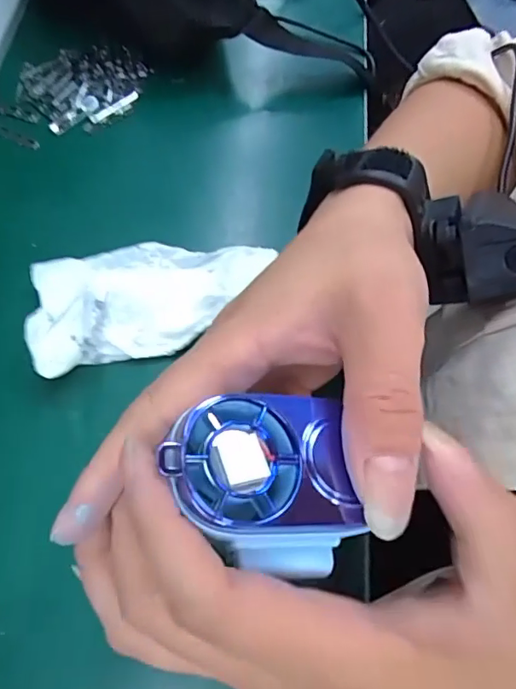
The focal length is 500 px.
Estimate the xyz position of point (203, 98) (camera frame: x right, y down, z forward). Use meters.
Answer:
(-0.045, -0.195, 0.388)

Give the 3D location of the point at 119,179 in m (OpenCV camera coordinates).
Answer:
(-0.109, -0.129, 0.376)

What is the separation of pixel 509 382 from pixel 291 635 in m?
0.119

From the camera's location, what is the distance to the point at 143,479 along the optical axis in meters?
0.131

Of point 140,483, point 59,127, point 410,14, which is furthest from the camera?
point 410,14

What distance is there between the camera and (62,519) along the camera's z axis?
14.1cm

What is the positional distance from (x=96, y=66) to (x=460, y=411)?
36.6 cm

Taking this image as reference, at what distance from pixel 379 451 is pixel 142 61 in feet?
1.236

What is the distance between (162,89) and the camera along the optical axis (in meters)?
0.385

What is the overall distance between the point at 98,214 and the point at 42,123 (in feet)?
0.263

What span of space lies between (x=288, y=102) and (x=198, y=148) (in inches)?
3.26

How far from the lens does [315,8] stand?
1.446ft

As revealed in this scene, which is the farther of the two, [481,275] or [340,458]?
[481,275]

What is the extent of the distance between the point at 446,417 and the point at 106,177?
0.293m

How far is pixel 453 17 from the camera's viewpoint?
66.8cm

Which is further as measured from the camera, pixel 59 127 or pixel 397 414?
pixel 59 127

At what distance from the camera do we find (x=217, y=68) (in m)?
0.384

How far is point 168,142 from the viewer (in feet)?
1.248

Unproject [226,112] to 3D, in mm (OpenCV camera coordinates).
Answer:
(-27, -184, 392)

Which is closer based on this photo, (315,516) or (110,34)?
(315,516)

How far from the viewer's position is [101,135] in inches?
14.26

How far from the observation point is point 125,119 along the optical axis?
370mm

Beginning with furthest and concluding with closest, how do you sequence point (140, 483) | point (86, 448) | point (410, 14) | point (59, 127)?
1. point (410, 14)
2. point (59, 127)
3. point (86, 448)
4. point (140, 483)
